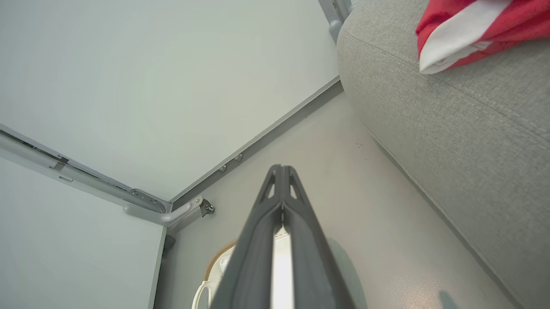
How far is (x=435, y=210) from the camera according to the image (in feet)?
1.358

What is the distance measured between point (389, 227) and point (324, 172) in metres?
0.228

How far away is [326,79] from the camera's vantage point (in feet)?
2.364

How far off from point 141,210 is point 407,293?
0.855m

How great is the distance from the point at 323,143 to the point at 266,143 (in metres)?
0.271

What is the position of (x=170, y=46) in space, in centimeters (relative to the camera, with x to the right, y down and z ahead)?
(-28.4, -29.4, 57.0)

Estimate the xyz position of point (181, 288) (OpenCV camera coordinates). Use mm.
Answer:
(-325, 473, 728)

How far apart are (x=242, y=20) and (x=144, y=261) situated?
2.730 feet

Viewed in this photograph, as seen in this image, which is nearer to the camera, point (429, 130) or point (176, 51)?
point (429, 130)

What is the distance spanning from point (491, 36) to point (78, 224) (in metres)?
0.931

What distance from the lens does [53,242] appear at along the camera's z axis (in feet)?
1.774

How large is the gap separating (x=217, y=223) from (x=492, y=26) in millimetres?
835

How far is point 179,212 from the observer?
836 mm

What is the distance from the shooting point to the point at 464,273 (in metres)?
0.340

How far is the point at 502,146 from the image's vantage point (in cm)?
15.5

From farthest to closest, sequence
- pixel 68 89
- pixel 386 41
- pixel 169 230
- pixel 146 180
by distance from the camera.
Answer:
pixel 169 230 > pixel 146 180 > pixel 68 89 > pixel 386 41

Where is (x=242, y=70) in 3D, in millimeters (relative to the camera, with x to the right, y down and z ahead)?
(-99, -257, 649)

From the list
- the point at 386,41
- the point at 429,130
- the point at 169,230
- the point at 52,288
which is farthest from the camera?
the point at 169,230

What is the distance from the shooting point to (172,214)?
840mm

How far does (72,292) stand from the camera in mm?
516

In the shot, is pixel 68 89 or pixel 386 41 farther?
pixel 68 89

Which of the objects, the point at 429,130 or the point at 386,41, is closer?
the point at 429,130

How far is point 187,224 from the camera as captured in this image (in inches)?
35.98
